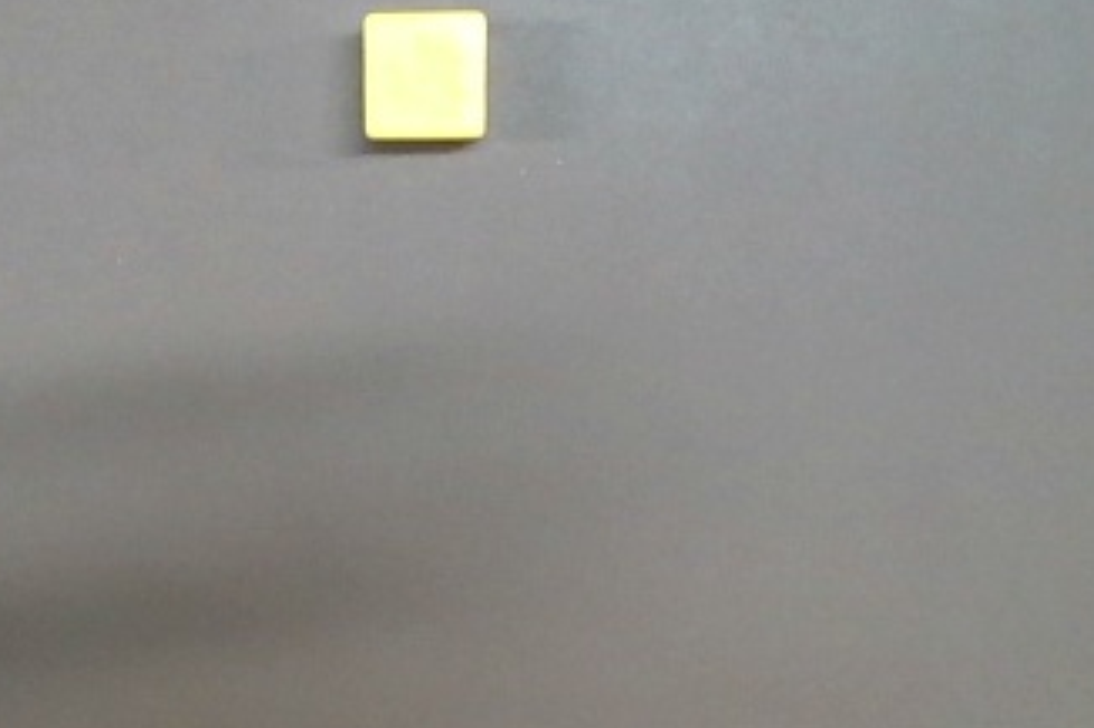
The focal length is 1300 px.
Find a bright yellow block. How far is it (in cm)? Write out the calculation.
Pixel: (424, 58)
Edges: (424, 11), (424, 139)
Size in pixels = 139 - 11 = 128 px
Physical size ≈ 5.1 cm
Distance from the camera = focal length × physical size / size in pixels = 1300 × 5.1 / 128 = 51.8 cm
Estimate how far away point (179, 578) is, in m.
0.634
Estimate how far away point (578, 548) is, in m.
0.622
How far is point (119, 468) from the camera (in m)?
0.622
